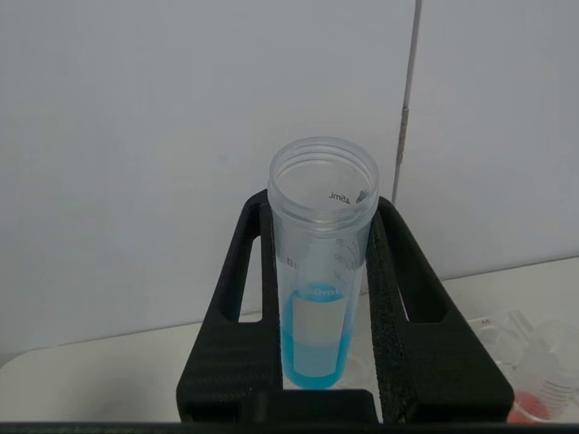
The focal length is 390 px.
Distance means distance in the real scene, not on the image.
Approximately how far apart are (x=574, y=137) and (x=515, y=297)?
16.8cm

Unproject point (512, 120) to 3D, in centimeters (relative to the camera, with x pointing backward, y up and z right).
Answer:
(-30.1, 7.5, 17.3)

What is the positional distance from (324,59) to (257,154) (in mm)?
79

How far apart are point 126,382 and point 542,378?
1.070 feet

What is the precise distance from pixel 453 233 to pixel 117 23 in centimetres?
32.1

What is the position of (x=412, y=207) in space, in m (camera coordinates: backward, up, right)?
(-0.338, 0.009, 0.106)

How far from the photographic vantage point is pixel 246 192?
0.300 meters

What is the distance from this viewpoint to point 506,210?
36.4 cm

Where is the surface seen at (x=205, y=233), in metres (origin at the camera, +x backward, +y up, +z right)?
(-0.318, -0.014, -0.069)

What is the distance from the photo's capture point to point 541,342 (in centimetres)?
23.2

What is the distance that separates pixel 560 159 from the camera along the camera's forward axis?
0.335 m

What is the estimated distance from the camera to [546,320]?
37.6cm

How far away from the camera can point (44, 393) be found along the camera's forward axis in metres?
0.340

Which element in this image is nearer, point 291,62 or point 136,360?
point 291,62

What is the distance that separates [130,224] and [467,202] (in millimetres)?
287

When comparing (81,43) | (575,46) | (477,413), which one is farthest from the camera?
(575,46)

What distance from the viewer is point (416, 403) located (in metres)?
0.064

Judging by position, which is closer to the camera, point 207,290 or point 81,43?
point 81,43

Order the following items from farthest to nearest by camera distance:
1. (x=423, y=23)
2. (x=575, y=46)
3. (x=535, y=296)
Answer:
(x=535, y=296) > (x=575, y=46) > (x=423, y=23)

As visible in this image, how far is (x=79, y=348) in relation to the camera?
37.5 cm

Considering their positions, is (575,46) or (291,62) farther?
(575,46)

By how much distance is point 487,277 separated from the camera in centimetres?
42.2

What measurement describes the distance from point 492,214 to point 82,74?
351mm
